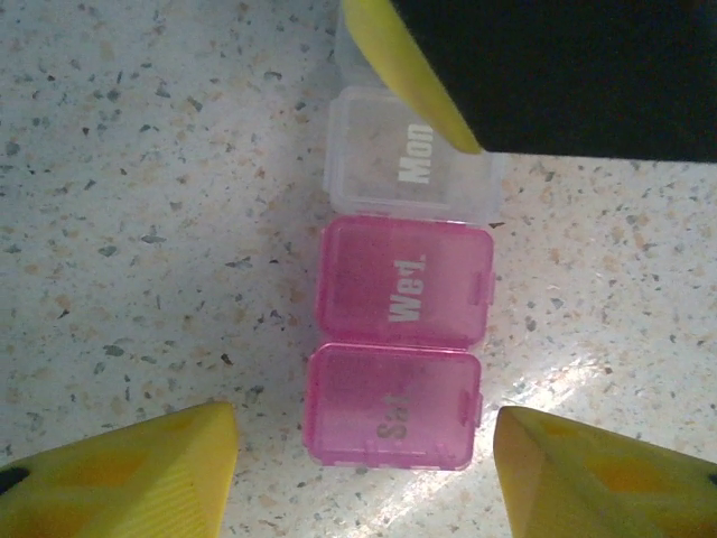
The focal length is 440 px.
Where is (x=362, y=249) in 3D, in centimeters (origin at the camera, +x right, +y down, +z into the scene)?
(0.1, -0.4, 9.8)

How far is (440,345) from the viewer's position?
10.4 cm

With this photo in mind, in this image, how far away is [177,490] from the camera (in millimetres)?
67

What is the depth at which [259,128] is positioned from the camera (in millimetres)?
116

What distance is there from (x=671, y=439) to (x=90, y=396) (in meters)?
0.17

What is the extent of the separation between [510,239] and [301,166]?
0.06m

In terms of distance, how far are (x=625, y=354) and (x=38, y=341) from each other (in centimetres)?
16.3

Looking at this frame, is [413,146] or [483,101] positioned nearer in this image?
[483,101]

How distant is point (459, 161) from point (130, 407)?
0.11 m

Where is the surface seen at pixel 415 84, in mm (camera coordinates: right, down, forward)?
(9, -28, 66)

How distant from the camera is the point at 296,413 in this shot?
0.12m

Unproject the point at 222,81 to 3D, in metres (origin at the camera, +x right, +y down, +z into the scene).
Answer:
(-0.036, -0.050, 0.115)

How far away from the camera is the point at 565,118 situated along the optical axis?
0.190 feet

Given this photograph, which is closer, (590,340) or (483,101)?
(483,101)

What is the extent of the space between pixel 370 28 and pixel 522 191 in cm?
7.5

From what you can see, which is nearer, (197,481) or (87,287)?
(197,481)

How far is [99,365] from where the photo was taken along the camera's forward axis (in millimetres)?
115

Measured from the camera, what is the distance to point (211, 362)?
117mm

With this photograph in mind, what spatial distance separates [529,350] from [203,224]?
9.7 centimetres

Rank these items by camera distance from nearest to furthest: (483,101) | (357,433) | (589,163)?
1. (483,101)
2. (357,433)
3. (589,163)

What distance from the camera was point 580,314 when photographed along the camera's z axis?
12.5cm

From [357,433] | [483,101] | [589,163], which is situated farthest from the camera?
[589,163]

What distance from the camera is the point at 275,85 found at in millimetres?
117
